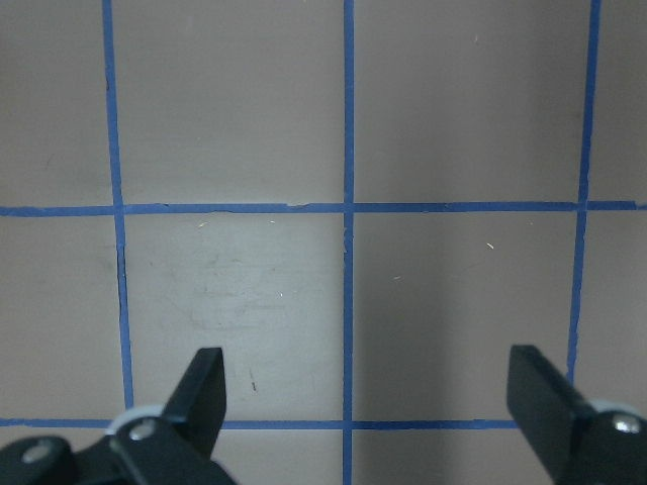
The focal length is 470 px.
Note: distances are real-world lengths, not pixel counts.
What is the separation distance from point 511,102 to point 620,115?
11.3cm

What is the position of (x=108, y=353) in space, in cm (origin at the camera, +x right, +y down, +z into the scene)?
(-23.3, 11.7, 50.2)

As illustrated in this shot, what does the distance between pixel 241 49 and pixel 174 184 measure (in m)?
0.154

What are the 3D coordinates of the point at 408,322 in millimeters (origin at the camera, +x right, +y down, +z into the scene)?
(87, 83, 495)

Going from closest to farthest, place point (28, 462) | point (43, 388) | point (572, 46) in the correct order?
point (28, 462), point (572, 46), point (43, 388)

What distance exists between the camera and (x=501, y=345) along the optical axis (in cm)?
49.5

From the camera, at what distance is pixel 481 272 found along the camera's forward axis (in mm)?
490

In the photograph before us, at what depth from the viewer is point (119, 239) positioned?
1.616 feet

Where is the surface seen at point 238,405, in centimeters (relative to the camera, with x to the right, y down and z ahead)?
(-9.5, 17.4, 50.5)

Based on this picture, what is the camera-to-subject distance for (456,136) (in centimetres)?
48.0

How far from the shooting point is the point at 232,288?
495 mm

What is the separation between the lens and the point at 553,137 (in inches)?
18.87

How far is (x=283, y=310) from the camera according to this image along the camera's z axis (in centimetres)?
49.6

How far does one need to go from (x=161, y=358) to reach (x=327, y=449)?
0.203 meters

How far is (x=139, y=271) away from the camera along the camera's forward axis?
49.5 cm

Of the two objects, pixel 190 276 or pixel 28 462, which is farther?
pixel 190 276

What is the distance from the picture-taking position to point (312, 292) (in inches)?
19.46

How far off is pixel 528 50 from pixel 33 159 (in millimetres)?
519

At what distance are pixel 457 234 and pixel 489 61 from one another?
0.585ft

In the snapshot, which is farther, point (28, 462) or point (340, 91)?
point (340, 91)

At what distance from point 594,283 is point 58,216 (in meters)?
0.566

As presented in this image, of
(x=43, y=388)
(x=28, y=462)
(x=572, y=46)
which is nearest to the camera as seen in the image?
(x=28, y=462)

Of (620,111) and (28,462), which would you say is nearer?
(28,462)
